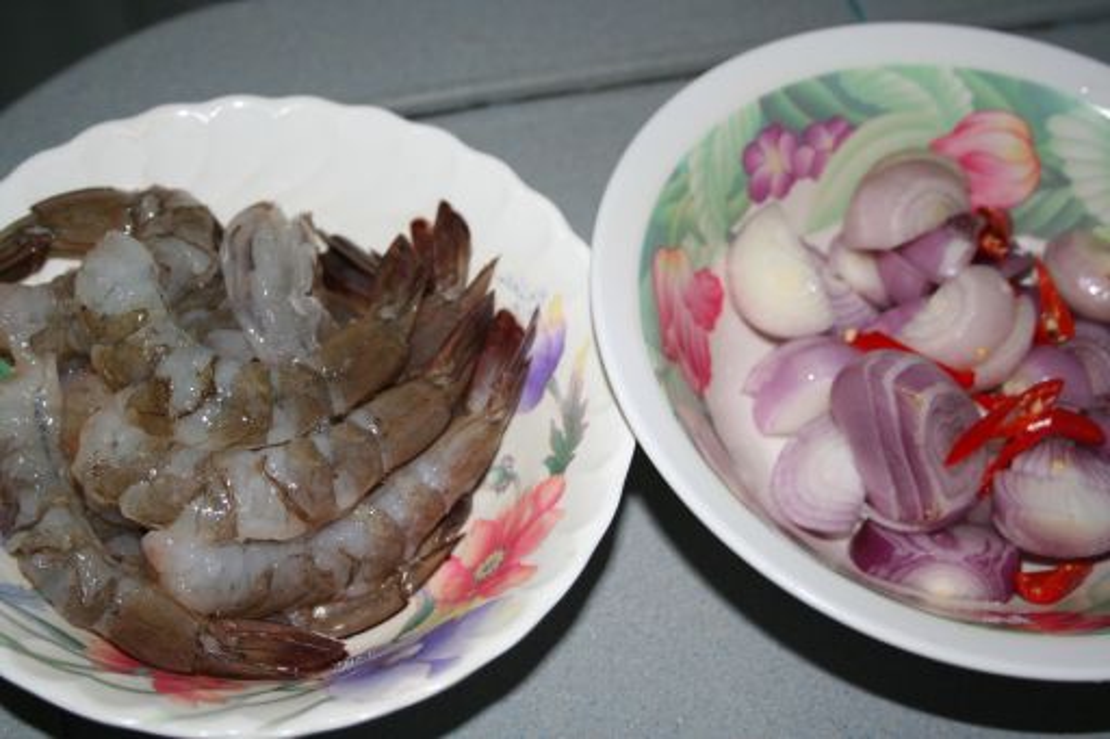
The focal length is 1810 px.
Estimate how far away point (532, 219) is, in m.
0.472
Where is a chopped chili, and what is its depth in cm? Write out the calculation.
Location: (894, 343)
Opposite edges: (850, 332), (974, 380)
Apparent size = √((974 - 850)² + (380 - 332)²) = 133 px
Real size ≈ 3.5 cm
Distance = focal length × real size / apparent size = 1810 × 3.5 / 133 = 47.6 cm
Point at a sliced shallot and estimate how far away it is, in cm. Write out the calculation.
Location: (907, 438)
Opposite edges: (872, 352), (941, 525)
Apparent size = √((941 - 872)² + (525 - 352)²) = 186 px
Real size ≈ 4.5 cm
Distance = focal length × real size / apparent size = 1810 × 4.5 / 186 = 43.8 cm
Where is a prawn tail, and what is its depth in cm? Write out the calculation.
Location: (209, 638)
Opposite edges: (96, 620), (339, 659)
Apparent size = √((339 - 96)² + (659 - 620)²) = 246 px
Real size ≈ 5.5 cm
Distance = focal length × real size / apparent size = 1810 × 5.5 / 246 = 40.5 cm
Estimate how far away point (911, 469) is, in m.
0.436
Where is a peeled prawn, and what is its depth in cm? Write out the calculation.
Location: (365, 525)
Opposite edges: (204, 612), (525, 373)
Apparent size = √((525 - 204)² + (612 - 373)²) = 400 px
Real size ≈ 9.4 cm
Distance = focal length × real size / apparent size = 1810 × 9.4 / 400 = 42.5 cm
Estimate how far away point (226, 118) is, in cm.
48.7
